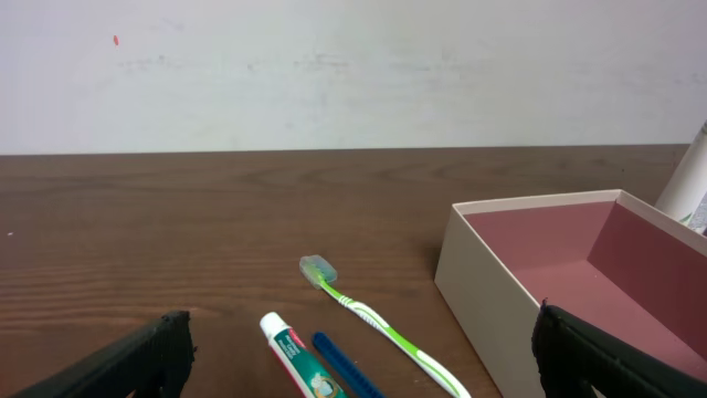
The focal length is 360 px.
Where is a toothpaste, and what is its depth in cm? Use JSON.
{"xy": [307, 374], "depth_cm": 24.3}
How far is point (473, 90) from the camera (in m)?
0.61
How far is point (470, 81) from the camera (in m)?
0.60
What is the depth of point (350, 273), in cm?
36.1
